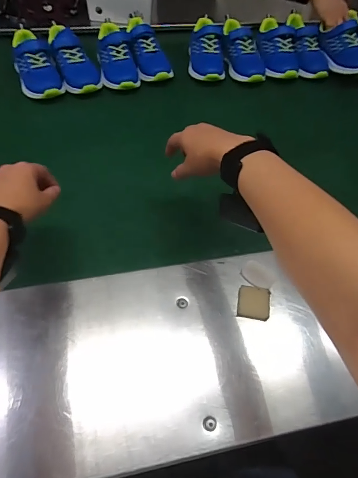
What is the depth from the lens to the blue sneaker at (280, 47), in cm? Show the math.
Opposite edges: (273, 17), (280, 79)
Actual span across the view ≈ 16.2 cm
Apparent span = sqrt((280 - 273)^2 + (79 - 17)^2) = 62 px
Focal length ≈ 340 px
Depth = focal length * actual span / apparent span = 340 * 16.2 / 62 = 88.8 cm
